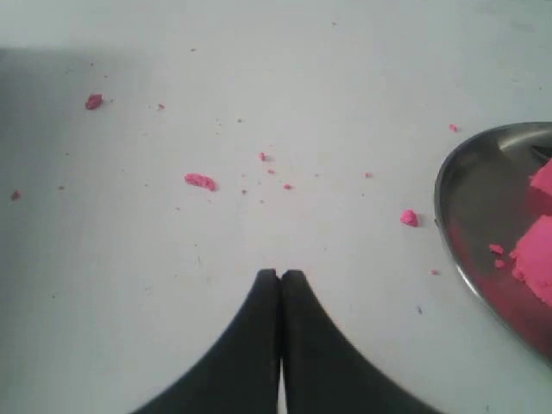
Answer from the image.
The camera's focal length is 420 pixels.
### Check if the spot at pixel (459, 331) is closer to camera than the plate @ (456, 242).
yep

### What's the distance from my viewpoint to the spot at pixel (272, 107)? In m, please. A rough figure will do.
~0.41 m

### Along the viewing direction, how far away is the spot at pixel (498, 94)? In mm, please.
~440 mm

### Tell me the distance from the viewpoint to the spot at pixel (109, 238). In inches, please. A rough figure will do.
~11 in

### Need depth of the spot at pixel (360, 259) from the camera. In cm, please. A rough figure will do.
~28 cm

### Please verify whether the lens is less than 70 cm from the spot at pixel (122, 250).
yep

